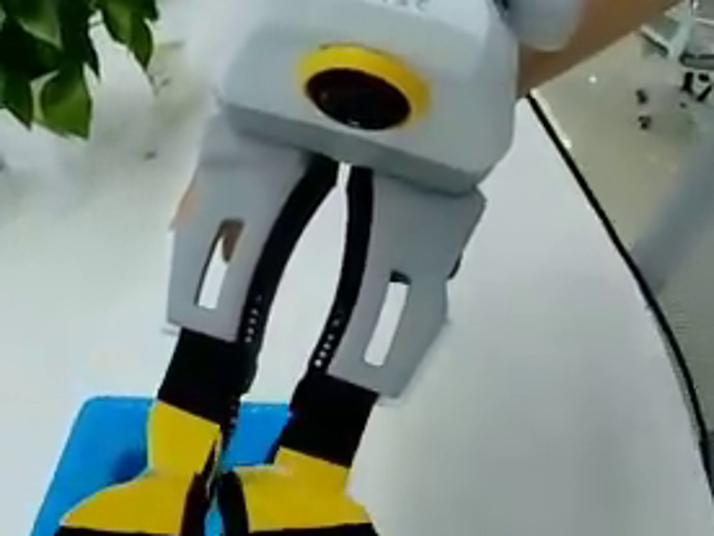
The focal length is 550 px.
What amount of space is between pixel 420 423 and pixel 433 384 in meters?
0.03

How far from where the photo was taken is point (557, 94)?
260.2 cm

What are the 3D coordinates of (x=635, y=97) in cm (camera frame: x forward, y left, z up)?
(252.5, -152.3, 82.8)

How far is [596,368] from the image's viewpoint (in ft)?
1.15

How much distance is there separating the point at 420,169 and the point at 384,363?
0.05 meters

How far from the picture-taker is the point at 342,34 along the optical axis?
0.10 metres

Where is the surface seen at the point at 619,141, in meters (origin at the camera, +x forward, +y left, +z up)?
(2.191, -1.200, 0.515)

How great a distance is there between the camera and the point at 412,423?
12.84 inches

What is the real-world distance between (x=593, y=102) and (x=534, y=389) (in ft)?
8.45

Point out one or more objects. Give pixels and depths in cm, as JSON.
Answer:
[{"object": "potted plant", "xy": [21, 29], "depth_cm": 42.3}]

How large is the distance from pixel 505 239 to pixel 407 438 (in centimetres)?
21.4

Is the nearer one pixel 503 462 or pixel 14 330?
pixel 503 462

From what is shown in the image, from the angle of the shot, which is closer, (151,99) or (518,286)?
(518,286)

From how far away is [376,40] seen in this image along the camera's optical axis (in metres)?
0.10

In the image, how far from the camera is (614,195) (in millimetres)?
1880

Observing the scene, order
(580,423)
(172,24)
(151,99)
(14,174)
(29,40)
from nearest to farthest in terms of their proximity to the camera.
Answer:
(580,423), (29,40), (14,174), (151,99), (172,24)

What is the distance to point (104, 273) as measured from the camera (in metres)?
0.44

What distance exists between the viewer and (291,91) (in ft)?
0.38
